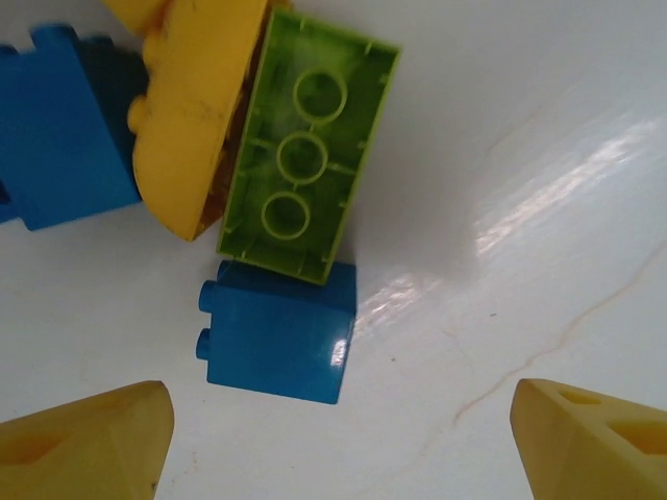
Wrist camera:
Estimate the real-world distance between the spot at <379, 405> and the spot at <561, 98>.
A. 0.12 m
B. 0.08 m
A
Estimate the real-world distance between the spot at <53, 234> and the spot at <644, 119>.
A. 0.29 m
B. 0.19 m
B
Estimate the real-world distance between the spot at <183, 402> and the spot at <494, 320>.
A. 0.19 m
B. 0.12 m
B
